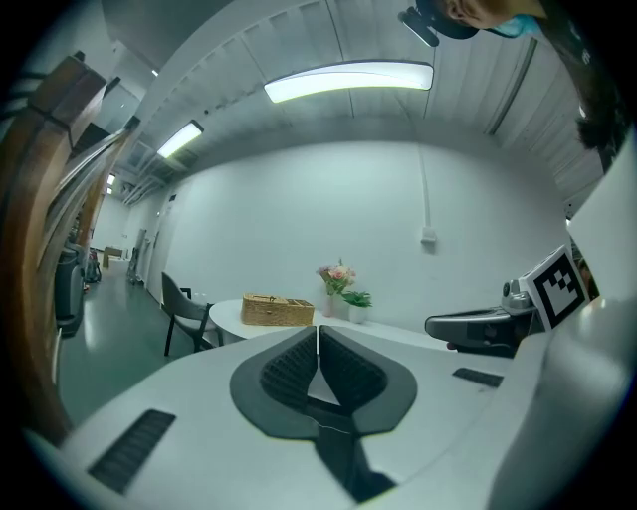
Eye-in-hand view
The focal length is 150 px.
In terms of depth, which comes first from the camera: point (339, 357) or point (236, 203)?
point (339, 357)
how much behind point (416, 131) is point (267, 161)
0.40 meters
How far away does point (186, 211) sit from the point where this was shot?
1.79 meters
Range to point (402, 212)?
0.99 meters
What distance is point (273, 187) from the camera at?
1.36 meters
